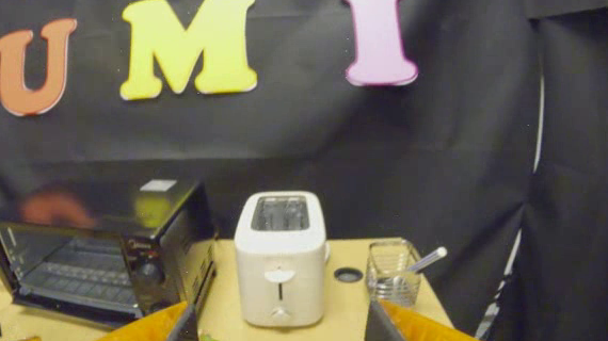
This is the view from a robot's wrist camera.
In reality, the white toaster is 12 centimetres wide.
The white toaster has a depth from the camera of 44 centimetres.
